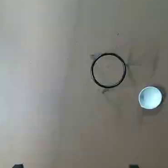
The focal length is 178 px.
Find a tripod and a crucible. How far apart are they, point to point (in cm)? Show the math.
Tripod: at (108, 71), depth ≈ 53.2 cm
Crucible: at (150, 96), depth ≈ 53.0 cm
Difference across the image ≈ 14.7 cm
Depth difference = 53.2 − 53.0 = 0.2 cm
Total distance = √(difference across the image² + depth difference²) = √(14.7² + 0.2²) = 14.7 cm
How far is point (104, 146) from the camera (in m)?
0.575
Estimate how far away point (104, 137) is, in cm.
56.9
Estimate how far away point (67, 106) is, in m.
0.558
